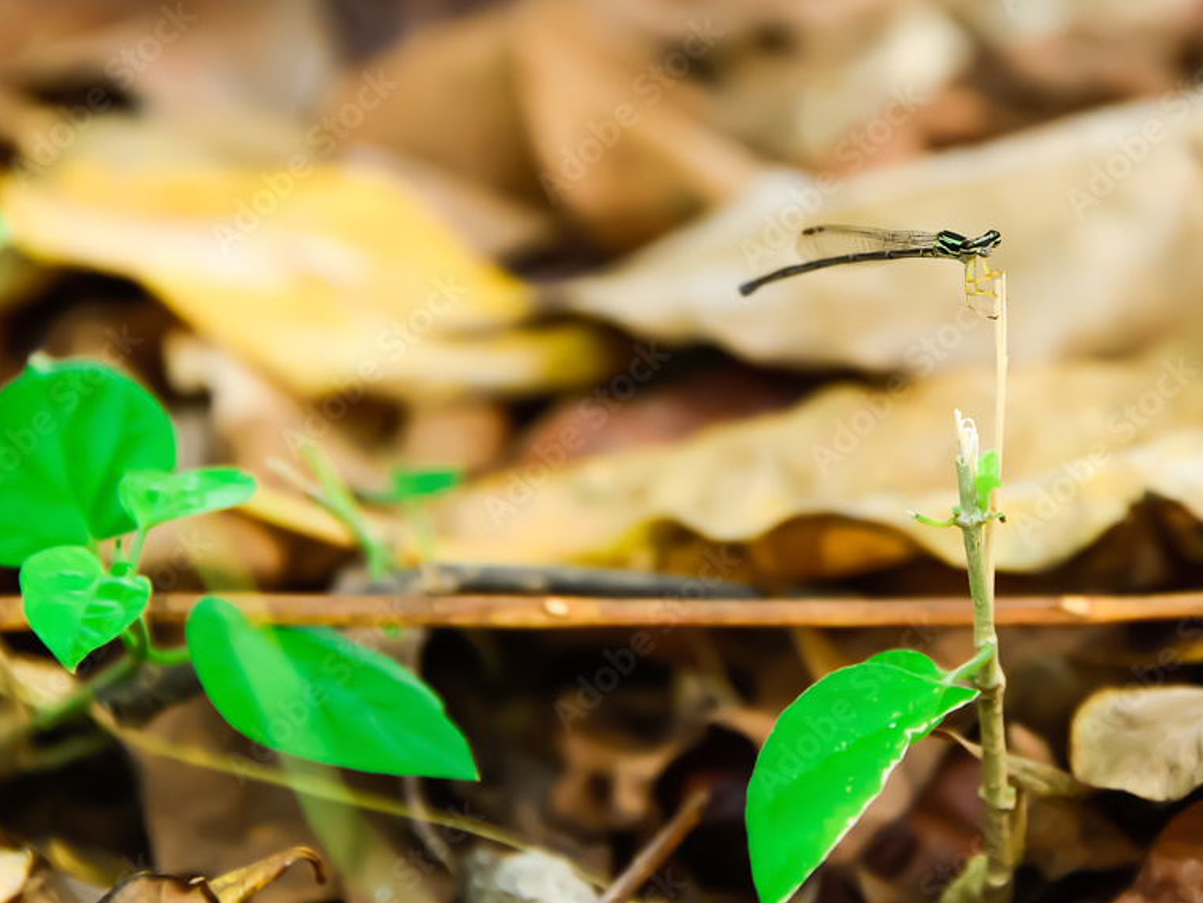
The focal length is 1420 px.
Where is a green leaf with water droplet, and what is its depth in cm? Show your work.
Pixel: (835, 763)
Edges: (752, 878), (920, 655)
Apparent size = sqrt((920 - 752)^2 + (878 - 655)^2) = 279 px
Physical size ≈ 3.2 cm
Distance = focal length * physical size / apparent size = 1420 * 3.2 / 279 = 16.3 cm
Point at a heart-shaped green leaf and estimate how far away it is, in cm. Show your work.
Pixel: (321, 698)
Edges: (188, 638), (474, 762)
Apparent size = sqrt((474 - 188)^2 + (762 - 638)^2) = 312 px
Physical size ≈ 4.1 cm
Distance = focal length * physical size / apparent size = 1420 * 4.1 / 312 = 18.7 cm
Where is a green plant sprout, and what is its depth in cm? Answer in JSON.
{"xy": [893, 717], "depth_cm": 16.5}
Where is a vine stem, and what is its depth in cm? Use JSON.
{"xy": [989, 671], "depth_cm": 17.6}
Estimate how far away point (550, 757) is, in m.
0.24
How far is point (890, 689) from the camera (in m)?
0.17
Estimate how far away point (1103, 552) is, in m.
0.24
